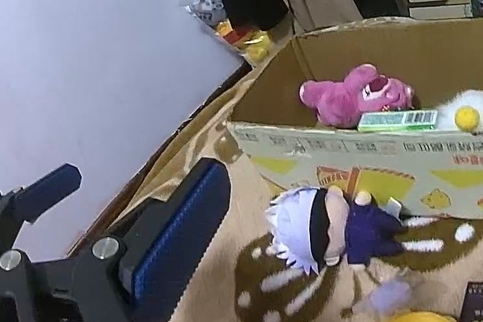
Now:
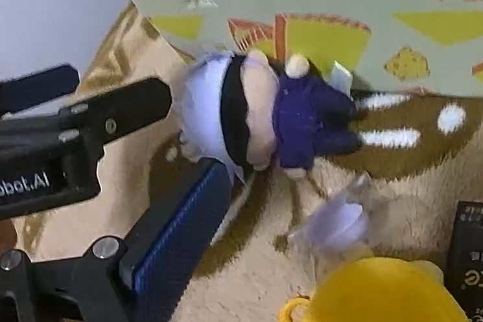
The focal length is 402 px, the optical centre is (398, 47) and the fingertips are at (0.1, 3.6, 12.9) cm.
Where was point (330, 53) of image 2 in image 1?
[386, 191]
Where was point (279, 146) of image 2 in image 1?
[347, 249]
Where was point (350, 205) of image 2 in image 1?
[399, 282]
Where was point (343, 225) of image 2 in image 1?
[393, 295]
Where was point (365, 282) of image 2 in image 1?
out of view
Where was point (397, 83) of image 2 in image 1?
[429, 210]
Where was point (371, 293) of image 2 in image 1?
out of view
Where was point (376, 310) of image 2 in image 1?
out of view
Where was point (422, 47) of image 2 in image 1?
[446, 189]
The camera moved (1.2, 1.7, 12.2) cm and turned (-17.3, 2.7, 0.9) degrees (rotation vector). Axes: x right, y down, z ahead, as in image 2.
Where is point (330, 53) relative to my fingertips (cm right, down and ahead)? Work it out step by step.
Match in image 1: (386, 191)
Lens distortion: small
With the camera's turn undone = (386, 191) rotated by (17.3, -2.7, -0.9) degrees = (369, 64)
Shift in x = 369 - 330 = 39 px
Pixels from centre = 369 - 398 = -29 px
Depth = (focal length * move right - pixels from centre * move ahead) / shift = (402 * 1.2 - (-29) * 12.2) / 39 = (482.4 - (-353.8)) / 39 = 836.2 / 39 = 21.4 cm
Right of the camera = (x - centre x) * depth / focal length = (330 - 398) * 21.4 / 402 = -3.6 cm
Down from the camera = (y - centre y) * depth / focal length = (53 - 47) * 21.4 / 402 = 0.3 cm
Offset = (right, down, depth) - fingertips = (-3.6, 0.3, 21.4) - (0.1, 3.6, 12.9) = (-3.7, -3.3, 8.5) cm
Between the fingers? no
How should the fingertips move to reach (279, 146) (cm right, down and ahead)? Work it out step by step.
Match in image 1: (347, 249)
Lens distortion: significant, but it mostly cancels in the depth
With the camera's turn undone = (347, 249) rotated by (17.3, -2.7, -0.9) degrees = (335, 115)
Shift in x = 335 - 279 = 56 px
Pixels from centre = 335 - 398 = -63 px
Depth = (focal length * move right - pixels from centre * move ahead) / shift = (402 * 1.2 - (-63) * 12.2) / 56 = (482.4 - (-768.6)) / 56 = 1251 / 56 = 22.3 cm
Right of the camera ~ -7.0 cm
Down from the camera ~ 5.8 cm
Offset = (right, down, depth) - fingertips = (-7.0, 5.8, 22.3) - (0.1, 3.6, 12.9) = (-7.1, 2.2, 9.4) cm
Between the fingers? no
